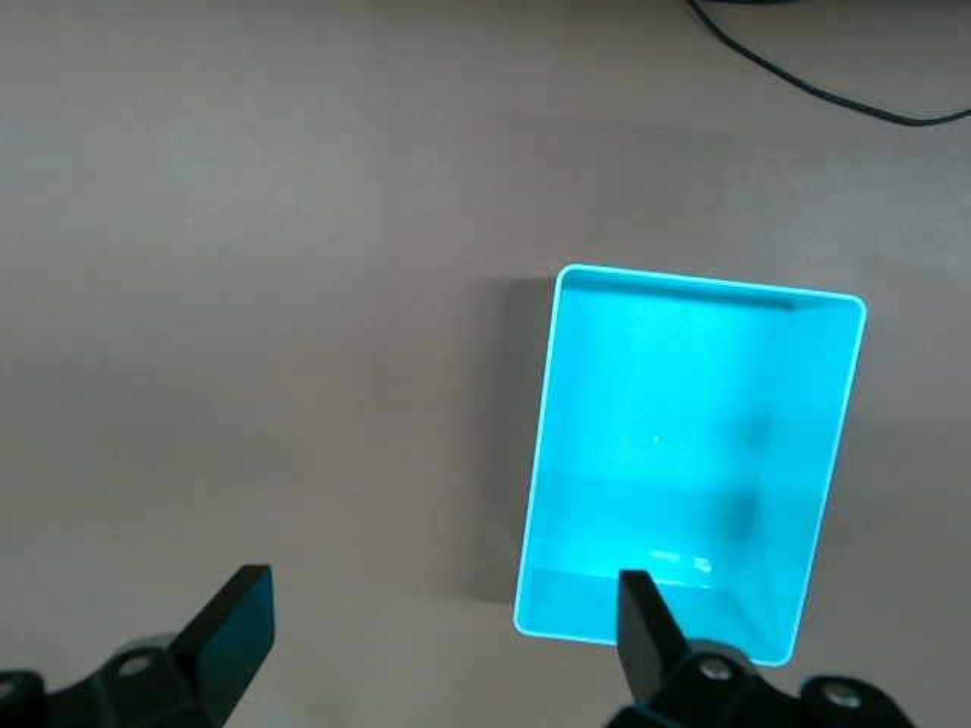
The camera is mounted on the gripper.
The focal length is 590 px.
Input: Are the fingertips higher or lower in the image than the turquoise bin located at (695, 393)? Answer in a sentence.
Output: The fingertips are lower in the image.
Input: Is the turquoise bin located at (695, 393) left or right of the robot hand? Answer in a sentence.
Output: For alignment with the turquoise bin, the direction of travel is right.
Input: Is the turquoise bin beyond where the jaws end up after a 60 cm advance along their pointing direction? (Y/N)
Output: N
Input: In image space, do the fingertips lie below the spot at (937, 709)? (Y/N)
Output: N.
